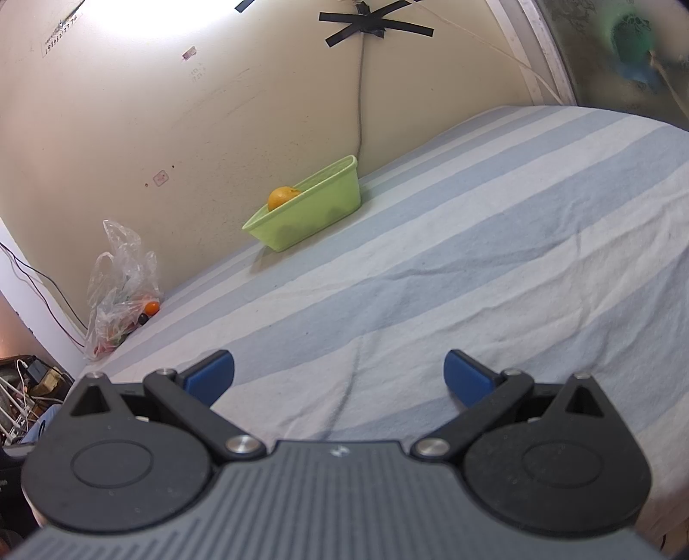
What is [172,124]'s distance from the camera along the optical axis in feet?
1.69

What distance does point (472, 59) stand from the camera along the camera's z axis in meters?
0.47

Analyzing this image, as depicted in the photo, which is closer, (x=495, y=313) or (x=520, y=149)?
(x=495, y=313)

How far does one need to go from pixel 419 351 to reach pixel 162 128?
623 mm

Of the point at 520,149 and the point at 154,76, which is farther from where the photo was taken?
the point at 154,76

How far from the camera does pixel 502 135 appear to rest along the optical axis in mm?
353

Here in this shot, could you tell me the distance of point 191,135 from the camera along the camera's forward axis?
531 millimetres

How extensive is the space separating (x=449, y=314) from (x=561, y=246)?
8.4 cm

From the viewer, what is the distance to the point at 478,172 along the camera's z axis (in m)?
0.30

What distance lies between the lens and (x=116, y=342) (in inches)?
21.28

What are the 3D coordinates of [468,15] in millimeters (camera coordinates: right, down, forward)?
(252, -505, 425)

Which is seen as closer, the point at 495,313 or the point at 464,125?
the point at 495,313

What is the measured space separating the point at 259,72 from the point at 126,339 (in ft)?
1.93

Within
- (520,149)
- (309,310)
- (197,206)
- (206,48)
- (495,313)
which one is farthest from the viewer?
(197,206)

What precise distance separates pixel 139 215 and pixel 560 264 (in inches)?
28.86

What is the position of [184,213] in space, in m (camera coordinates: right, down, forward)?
(-0.323, -0.132, 0.608)

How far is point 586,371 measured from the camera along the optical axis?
103mm

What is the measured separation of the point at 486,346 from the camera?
14.5 cm

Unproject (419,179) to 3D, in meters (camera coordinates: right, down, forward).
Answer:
(0.101, -0.120, 0.375)

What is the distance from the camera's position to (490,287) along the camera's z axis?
17.3cm

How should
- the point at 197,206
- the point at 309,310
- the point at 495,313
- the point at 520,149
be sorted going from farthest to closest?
the point at 197,206
the point at 520,149
the point at 309,310
the point at 495,313

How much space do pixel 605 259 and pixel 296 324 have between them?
0.22 meters

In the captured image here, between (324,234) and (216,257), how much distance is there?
364mm
